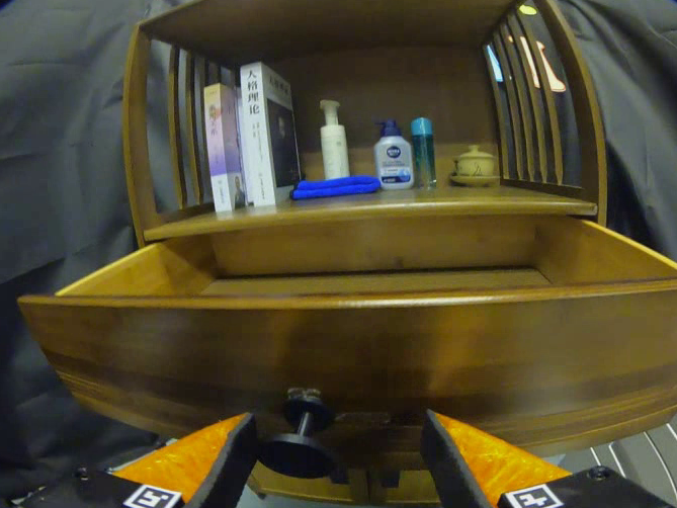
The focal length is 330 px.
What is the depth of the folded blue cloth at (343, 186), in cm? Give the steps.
Real size ≈ 13.7 cm
Edges: (291, 191), (380, 183)
Apparent size = √((380 − 291)² + (191 − 183)²) = 89 px
Depth = focal length × real size ÷ apparent size = 330 × 13.7 ÷ 89 = 50.8 cm
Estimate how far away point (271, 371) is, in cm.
15.1
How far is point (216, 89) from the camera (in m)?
0.386
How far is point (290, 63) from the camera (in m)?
0.532
